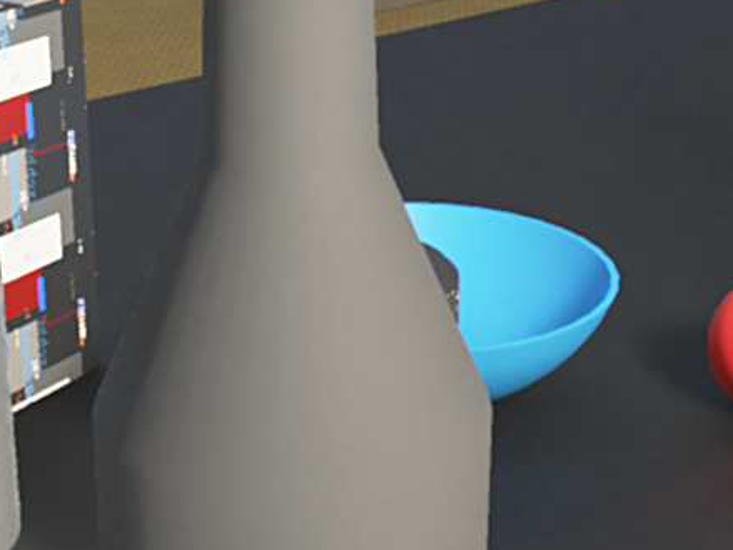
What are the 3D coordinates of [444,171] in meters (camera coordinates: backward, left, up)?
(-1.074, -0.048, 0.063)

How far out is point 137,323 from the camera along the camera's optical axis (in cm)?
32.1

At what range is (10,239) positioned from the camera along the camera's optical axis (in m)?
0.734

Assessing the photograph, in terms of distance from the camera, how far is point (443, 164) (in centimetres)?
108.6

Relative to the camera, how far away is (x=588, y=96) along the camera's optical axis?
1.232 metres

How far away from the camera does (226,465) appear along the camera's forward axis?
0.304 metres

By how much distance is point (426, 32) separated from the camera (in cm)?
140.4

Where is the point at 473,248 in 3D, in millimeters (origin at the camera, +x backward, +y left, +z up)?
(-853, -51, 13)

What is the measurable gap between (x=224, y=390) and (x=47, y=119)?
456 mm

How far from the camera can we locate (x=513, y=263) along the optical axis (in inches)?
33.11

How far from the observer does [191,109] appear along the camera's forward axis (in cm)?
119.7

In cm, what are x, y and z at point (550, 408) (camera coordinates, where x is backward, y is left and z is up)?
(-76.6, -7.9, -5.8)

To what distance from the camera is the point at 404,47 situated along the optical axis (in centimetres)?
135.8

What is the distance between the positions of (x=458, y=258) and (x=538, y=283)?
0.046 m
